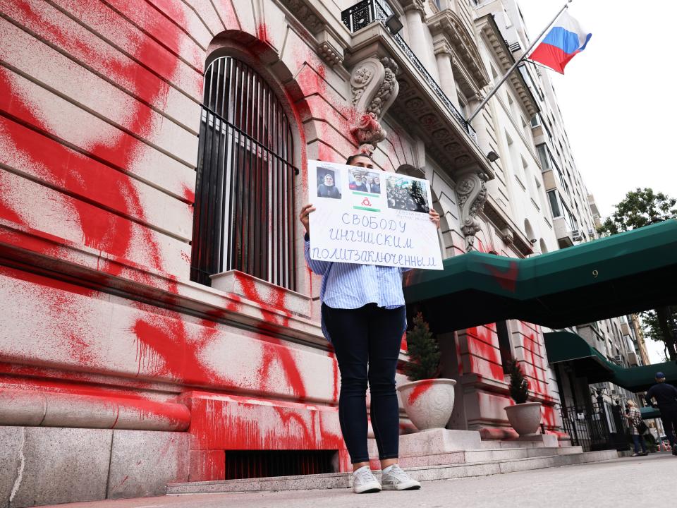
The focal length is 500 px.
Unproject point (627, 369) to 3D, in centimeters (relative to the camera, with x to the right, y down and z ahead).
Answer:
(1416, 565, 2458)

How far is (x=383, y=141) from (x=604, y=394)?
98.7ft

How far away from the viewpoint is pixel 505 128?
70.9 ft

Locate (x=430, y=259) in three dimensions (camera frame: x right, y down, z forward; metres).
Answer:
(0.73, 0.05, 3.97)

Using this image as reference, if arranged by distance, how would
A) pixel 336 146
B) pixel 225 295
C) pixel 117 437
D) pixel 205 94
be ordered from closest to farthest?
pixel 117 437 < pixel 225 295 < pixel 205 94 < pixel 336 146

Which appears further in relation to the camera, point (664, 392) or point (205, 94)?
point (664, 392)

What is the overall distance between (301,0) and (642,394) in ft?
194

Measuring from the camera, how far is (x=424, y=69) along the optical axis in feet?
38.1

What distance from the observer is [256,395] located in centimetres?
526

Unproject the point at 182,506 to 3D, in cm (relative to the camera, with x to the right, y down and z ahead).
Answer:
(-81, 132, 261)

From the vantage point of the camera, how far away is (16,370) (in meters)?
3.40

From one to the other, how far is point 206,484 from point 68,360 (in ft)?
4.52

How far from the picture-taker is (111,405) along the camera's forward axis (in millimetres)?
3717

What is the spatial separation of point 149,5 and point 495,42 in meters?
21.0

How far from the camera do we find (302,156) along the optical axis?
7934mm

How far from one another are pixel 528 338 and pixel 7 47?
16.1m

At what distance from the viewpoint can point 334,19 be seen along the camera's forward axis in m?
9.13

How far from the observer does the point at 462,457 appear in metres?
5.51

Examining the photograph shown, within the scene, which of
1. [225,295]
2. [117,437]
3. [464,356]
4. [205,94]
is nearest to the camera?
[117,437]

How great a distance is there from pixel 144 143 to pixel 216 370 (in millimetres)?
2373

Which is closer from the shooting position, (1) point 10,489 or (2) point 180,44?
(1) point 10,489

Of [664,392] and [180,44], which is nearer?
[180,44]

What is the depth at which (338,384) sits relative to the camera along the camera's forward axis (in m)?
6.51
